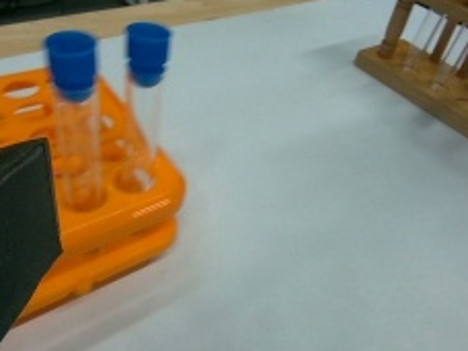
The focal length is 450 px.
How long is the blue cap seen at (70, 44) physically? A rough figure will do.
Approximately 2 cm.

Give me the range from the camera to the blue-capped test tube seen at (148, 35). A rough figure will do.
Approximately 15 cm.

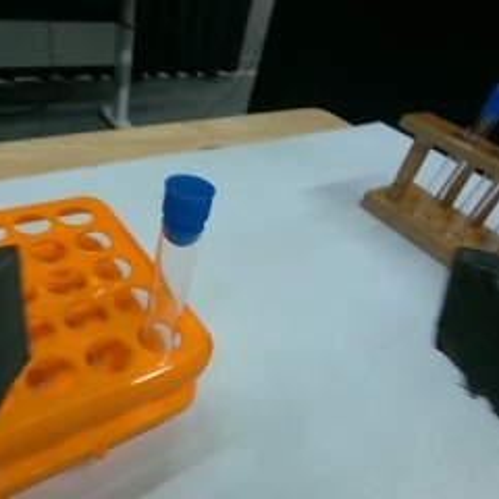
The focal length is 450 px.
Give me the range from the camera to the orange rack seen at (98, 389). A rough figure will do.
Approximately 16 cm.

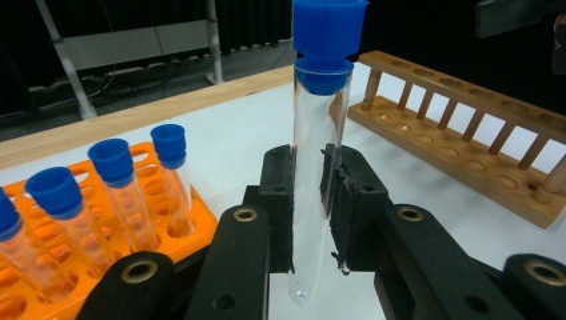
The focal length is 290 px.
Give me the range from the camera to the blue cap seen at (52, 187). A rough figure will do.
Approximately 11 cm.

